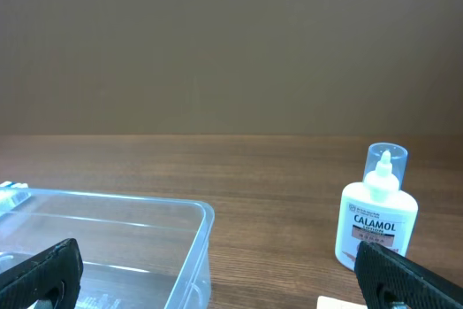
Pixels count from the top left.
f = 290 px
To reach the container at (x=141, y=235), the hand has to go left.
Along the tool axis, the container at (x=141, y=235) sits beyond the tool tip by 16 cm.
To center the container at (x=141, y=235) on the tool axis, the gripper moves 9 cm left and 14 cm down.
